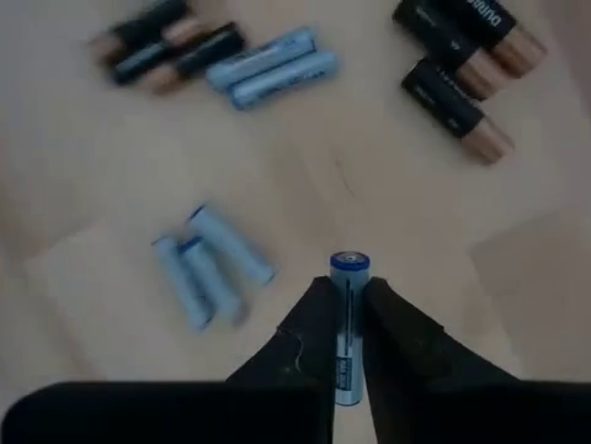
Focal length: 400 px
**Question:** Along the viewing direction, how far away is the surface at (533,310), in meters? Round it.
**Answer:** 0.17 m.

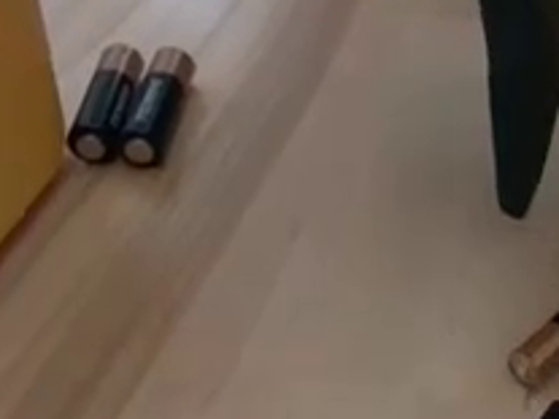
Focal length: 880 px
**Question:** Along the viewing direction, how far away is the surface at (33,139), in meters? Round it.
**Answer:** 0.27 m.

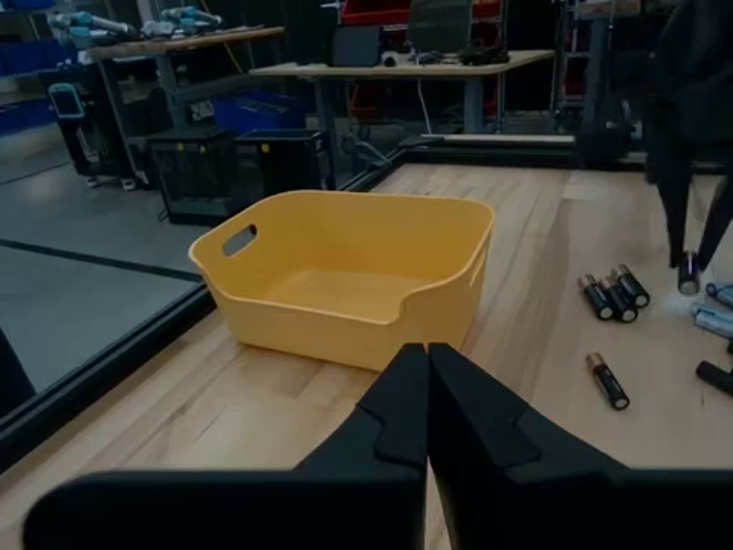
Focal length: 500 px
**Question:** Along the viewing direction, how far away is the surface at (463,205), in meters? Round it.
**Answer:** 0.38 m.

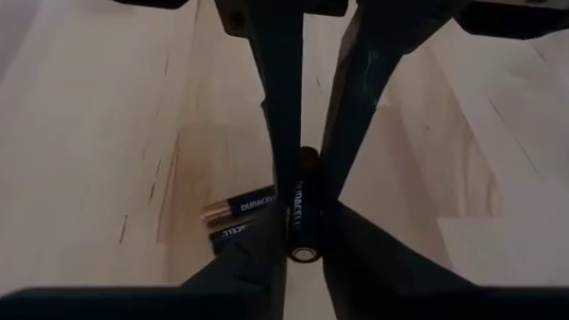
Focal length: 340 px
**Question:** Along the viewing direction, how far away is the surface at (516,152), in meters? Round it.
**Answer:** 0.22 m.

